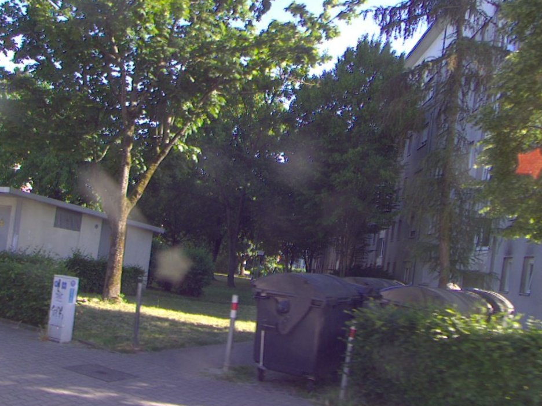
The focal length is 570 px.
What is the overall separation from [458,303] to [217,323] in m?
6.97

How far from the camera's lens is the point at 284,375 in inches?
309

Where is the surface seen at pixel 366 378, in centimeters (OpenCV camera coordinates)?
(110, 194, 646)

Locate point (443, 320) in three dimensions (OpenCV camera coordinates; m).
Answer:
(1.89, 1.25, 6.32)

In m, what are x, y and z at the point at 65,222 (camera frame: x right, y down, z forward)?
(-6.66, 0.61, 18.17)

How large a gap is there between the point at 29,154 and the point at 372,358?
11457 millimetres

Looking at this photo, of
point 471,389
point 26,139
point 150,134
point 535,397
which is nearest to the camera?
point 535,397

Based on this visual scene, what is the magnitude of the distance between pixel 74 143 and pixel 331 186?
19531 mm

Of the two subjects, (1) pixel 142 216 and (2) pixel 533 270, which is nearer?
(2) pixel 533 270

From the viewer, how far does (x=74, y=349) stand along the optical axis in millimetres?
7820

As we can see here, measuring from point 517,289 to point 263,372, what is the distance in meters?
15.9

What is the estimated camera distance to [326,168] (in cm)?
2964

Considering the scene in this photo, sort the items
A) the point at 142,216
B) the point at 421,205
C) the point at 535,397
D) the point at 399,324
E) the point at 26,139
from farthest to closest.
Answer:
1. the point at 142,216
2. the point at 421,205
3. the point at 26,139
4. the point at 399,324
5. the point at 535,397

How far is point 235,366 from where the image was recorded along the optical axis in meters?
7.81

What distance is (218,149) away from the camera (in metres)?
29.6

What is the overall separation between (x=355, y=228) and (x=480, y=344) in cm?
2514

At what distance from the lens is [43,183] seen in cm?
2811

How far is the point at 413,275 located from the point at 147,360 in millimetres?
26661

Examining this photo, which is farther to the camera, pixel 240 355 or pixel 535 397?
pixel 240 355

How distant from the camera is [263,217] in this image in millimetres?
53679

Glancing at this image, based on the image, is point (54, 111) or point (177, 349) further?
point (54, 111)

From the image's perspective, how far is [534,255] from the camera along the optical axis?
19806 millimetres

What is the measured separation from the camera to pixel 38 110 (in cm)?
1483
